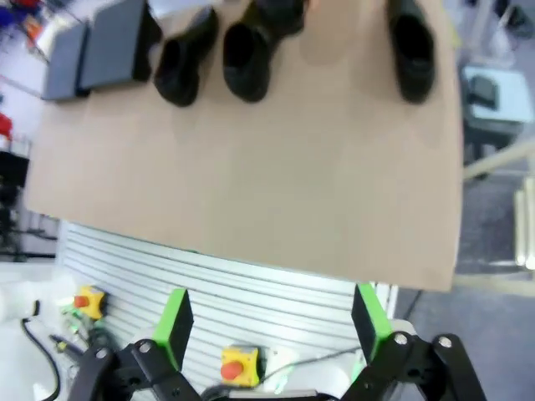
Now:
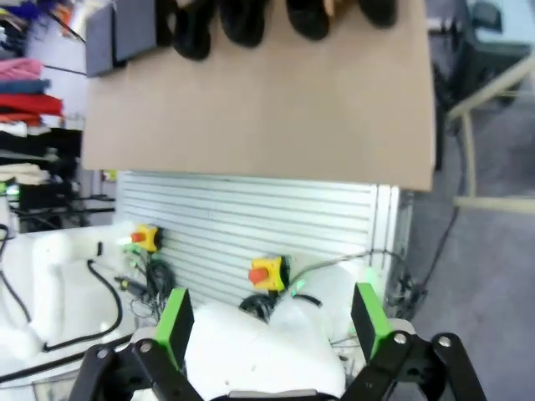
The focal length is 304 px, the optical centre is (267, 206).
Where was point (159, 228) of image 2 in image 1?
[105, 294]
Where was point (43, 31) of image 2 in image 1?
[9, 42]
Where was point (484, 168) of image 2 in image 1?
hidden
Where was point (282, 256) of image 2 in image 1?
[258, 347]
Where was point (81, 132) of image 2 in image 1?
[29, 161]
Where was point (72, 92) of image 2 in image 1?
[25, 113]
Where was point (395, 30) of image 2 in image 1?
[424, 106]
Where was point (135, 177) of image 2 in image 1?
[80, 228]
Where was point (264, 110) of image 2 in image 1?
[259, 180]
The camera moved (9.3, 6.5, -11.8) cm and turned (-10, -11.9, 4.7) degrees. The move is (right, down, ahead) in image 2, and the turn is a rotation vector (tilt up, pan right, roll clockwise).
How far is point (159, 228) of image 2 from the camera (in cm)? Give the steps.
In image 1: (105, 294)
Lens distortion: too large to triangulate
Estimated depth: about 103.1 cm
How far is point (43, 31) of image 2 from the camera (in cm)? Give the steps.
In image 1: (9, 42)
Lens distortion: too large to triangulate
Estimated depth: about 361.0 cm
